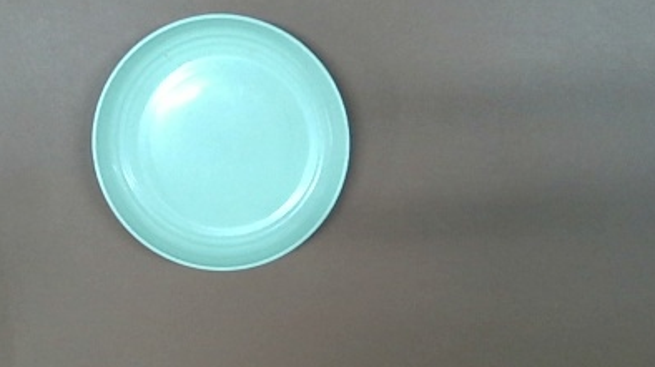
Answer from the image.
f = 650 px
Prompt: Estimate the mint-green plate's real width, not how big it looks in the image. [cm]
Response: 19.8

